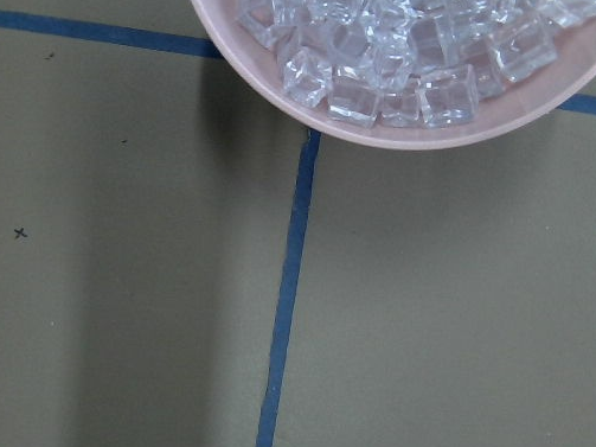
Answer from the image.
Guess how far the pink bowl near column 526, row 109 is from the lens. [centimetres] 23.3 centimetres
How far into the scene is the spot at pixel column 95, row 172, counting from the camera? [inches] 12.9 inches
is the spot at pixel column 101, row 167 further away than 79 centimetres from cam no
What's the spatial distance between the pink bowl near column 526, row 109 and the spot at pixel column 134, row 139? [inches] 8.5 inches
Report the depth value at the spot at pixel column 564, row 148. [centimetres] 32.3 centimetres
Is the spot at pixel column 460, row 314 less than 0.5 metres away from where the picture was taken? yes
